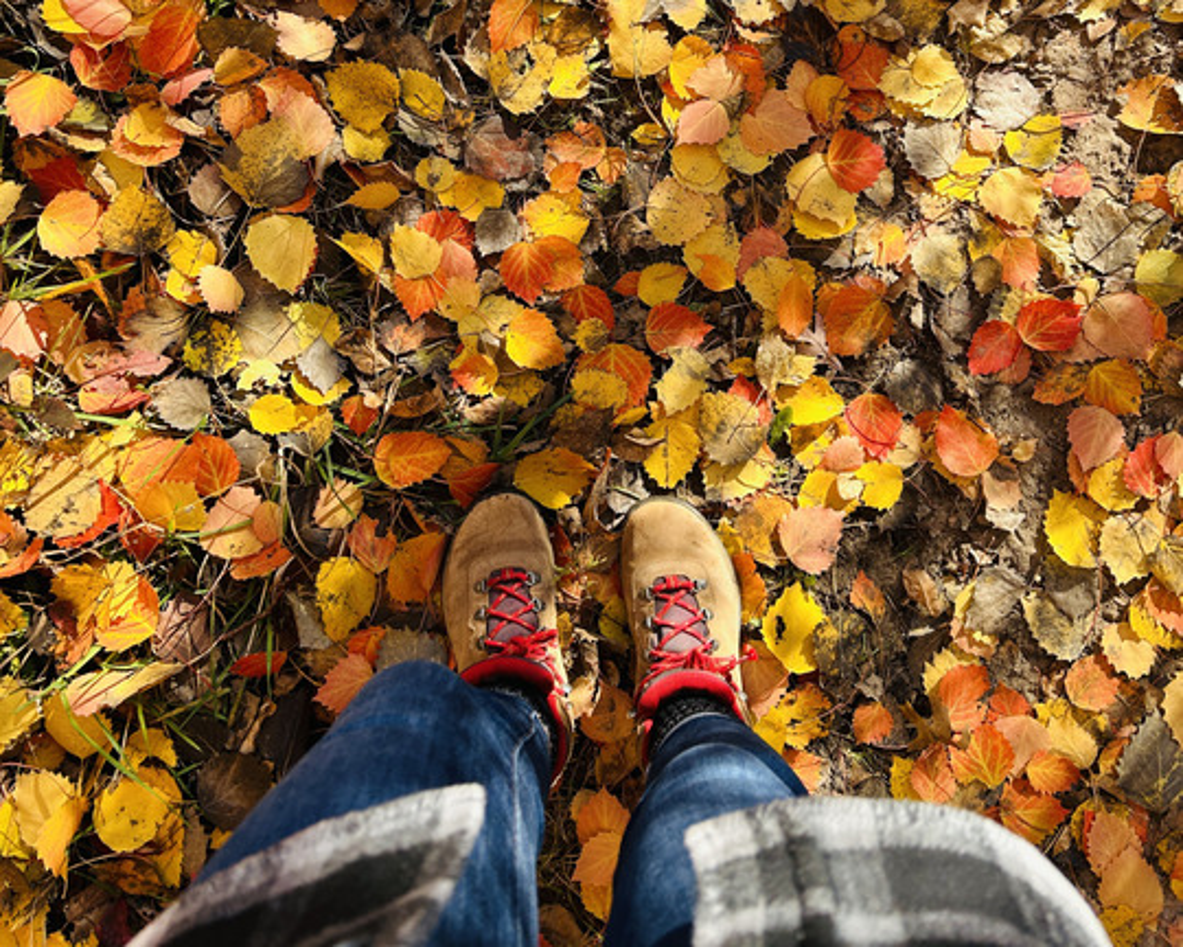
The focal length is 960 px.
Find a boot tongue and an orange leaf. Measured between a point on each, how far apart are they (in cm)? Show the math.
Boot tongue: at (678, 617), depth ≈ 85.4 cm
Orange leaf: at (408, 457), depth ≈ 86.6 cm
Offset in the image plane ≈ 28.0 cm
Depth offset = 86.6 − 85.4 = 1.2 cm
Straight-line distance = √(offset in the image plane² + depth offset²) = √(28.0² + 1.2²) = 28.0 cm
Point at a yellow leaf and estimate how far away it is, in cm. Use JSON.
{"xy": [49, 816], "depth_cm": 80.0}
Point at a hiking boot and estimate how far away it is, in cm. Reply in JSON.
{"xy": [507, 606], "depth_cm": 85.8}
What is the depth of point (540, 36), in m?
0.886
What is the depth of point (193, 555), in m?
0.851
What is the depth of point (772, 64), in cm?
89.6
